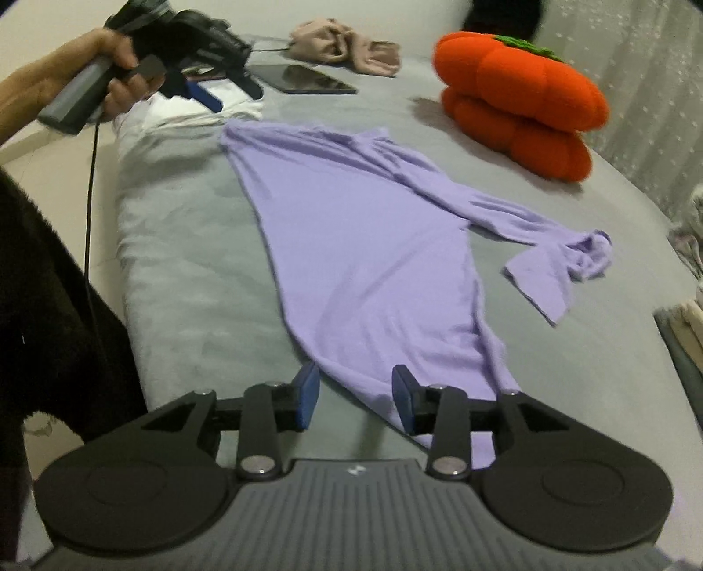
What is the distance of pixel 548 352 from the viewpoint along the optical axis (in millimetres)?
236

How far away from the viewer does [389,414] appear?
17.5cm

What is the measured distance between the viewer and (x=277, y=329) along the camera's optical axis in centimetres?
19.8

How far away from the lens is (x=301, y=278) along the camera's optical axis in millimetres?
227

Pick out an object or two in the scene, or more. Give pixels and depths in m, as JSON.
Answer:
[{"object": "grey bed", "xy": [184, 246], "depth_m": 0.222}]

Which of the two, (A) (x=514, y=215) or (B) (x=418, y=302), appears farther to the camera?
(A) (x=514, y=215)

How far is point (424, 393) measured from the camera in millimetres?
101

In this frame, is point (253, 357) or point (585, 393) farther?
point (585, 393)

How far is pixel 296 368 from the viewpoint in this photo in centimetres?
18.4

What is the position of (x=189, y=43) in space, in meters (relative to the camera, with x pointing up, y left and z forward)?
(0.211, 0.140, 0.189)

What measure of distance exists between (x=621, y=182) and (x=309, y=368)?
1336mm

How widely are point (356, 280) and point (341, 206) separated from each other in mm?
89

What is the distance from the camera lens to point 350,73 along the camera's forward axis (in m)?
0.710

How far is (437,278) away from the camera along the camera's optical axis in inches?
10.22

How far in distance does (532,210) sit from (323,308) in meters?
0.357

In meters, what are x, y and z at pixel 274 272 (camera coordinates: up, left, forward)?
(0.014, 0.057, 0.227)

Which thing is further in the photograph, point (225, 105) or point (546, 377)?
point (225, 105)

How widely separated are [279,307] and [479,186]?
328mm
